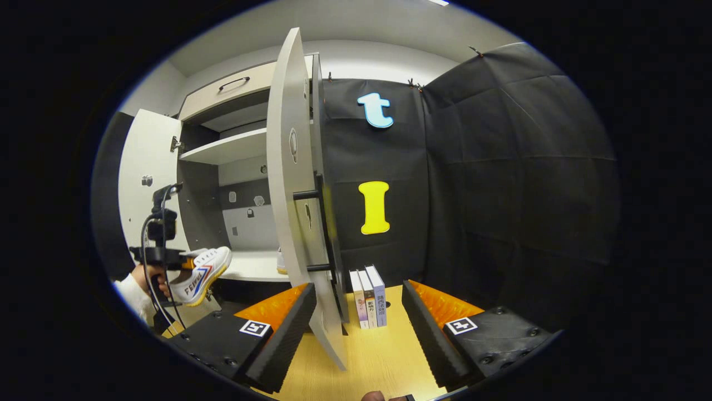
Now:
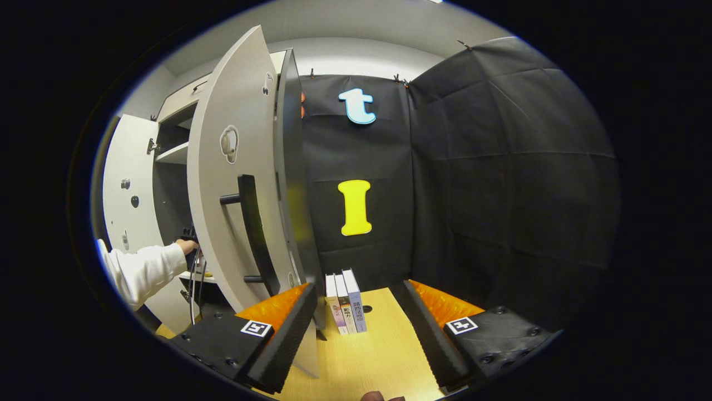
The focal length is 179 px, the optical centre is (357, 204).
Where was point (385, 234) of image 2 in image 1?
[402, 233]
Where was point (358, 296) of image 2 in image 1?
[382, 289]
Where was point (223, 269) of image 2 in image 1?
[297, 257]
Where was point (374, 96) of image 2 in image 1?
[390, 100]
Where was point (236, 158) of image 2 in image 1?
[297, 158]
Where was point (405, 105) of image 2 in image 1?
[419, 109]
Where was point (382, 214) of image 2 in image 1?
[400, 214]
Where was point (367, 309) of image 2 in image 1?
[387, 304]
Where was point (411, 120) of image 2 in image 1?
[426, 123]
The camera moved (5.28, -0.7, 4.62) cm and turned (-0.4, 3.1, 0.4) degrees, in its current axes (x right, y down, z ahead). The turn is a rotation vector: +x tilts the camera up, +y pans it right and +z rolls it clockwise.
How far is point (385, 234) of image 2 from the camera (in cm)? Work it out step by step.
In image 1: (402, 233)
Lens distortion: small
With the camera's turn undone = (402, 233) rotated by (0.4, -3.1, -0.4) degrees = (392, 231)
Shift in x = 392 - 385 = 7 px, too small to triangulate
Depth by eye ≈ 100.6 cm
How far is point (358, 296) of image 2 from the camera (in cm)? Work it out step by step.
In image 1: (382, 289)
Lens distortion: too large to triangulate
Depth by eye ≈ 47.7 cm
